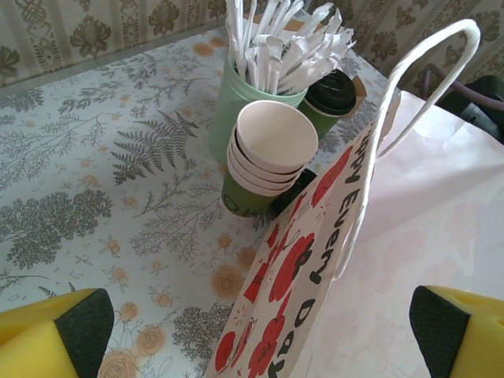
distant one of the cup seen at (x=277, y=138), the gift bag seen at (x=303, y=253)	the cup
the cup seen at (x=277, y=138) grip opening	0.088 metres
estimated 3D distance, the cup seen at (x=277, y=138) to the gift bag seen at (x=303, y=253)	0.200 metres
